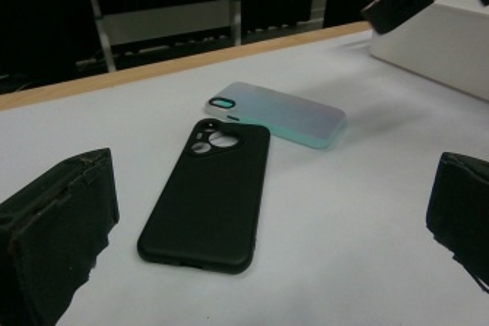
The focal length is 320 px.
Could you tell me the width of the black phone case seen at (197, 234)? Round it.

3 inches

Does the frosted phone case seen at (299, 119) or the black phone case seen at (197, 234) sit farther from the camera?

The frosted phone case

